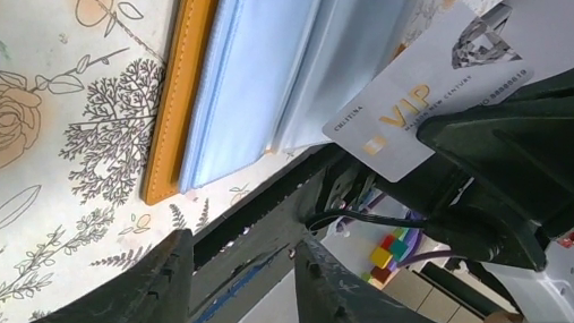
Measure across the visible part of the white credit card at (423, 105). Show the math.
True size ≈ 8.4 cm
Opposite edges: (364, 163), (496, 34)
Apparent size = √((496 - 364)² + (163 - 34)²) = 185 px
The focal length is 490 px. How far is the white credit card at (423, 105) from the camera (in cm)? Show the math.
Distance = focal length × true size / apparent size = 490 × 8.4 / 185 = 22.2 cm
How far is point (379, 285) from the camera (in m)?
0.921
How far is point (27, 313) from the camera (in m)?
0.182
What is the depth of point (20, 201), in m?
0.149
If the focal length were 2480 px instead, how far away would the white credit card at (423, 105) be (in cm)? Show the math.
Distance = focal length × true size / apparent size = 2480 × 8.4 / 185 = 112.6 cm
